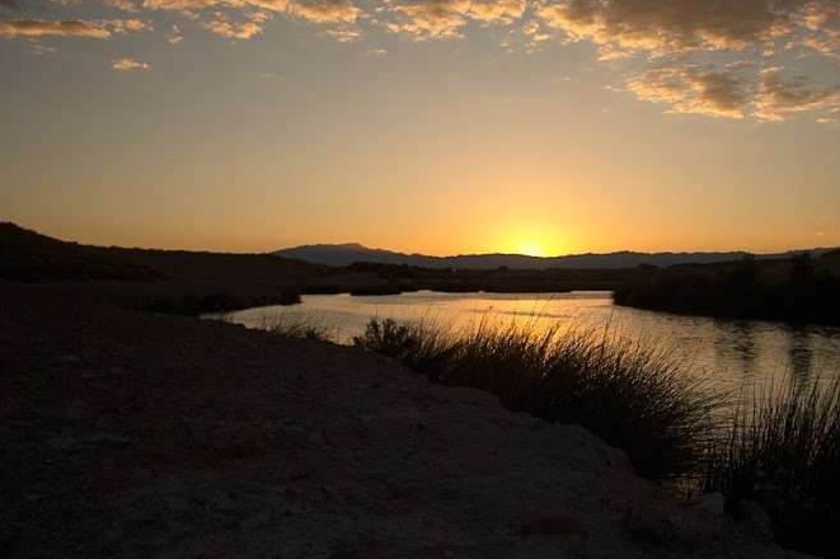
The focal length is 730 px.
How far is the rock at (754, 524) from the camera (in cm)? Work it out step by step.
Opposite edges: (736, 508), (775, 538)
Physical size: about 35.3 cm
Size in the image = sqrt((775 - 736)^2 + (538 - 508)^2) = 49 px
Distance from the camera = focal length * physical size / size in the image = 730 * 35.3 / 49 = 525.9 cm
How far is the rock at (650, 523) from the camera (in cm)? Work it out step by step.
Opposite edges: (624, 517), (676, 534)
Physical size: about 33.5 cm
Size in the image = sqrt((676 - 624)^2 + (534 - 517)^2) = 55 px
Distance from the camera = focal length * physical size / size in the image = 730 * 33.5 / 55 = 444.6 cm
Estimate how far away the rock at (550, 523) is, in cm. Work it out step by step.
Opposite edges: (518, 524), (582, 524)
Physical size: about 39.5 cm
Size in the image = 582 - 518 = 64 px
Distance from the camera = focal length * physical size / size in the image = 730 * 39.5 / 64 = 450.5 cm
